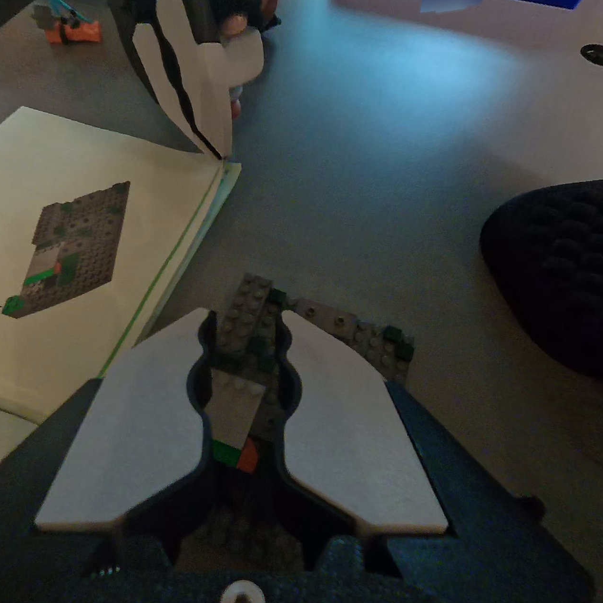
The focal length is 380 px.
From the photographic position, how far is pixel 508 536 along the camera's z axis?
0.208ft

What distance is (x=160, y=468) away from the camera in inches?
2.57

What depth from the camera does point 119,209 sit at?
23.5 cm

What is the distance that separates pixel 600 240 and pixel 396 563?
0.824 ft

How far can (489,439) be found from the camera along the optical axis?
19.3cm

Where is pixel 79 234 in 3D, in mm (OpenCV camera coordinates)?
(-136, -40, 220)

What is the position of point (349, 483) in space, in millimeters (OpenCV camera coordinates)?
(8, 33, 68)

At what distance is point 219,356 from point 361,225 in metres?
0.129

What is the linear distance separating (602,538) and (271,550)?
0.470 ft

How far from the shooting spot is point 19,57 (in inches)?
12.20

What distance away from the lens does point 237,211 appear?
250 millimetres

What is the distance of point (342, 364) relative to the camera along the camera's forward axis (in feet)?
0.331

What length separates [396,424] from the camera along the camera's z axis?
0.274 feet

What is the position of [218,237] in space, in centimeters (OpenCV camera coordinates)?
(-5.4, -3.9, 23.7)

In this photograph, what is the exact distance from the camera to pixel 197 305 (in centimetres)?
20.9
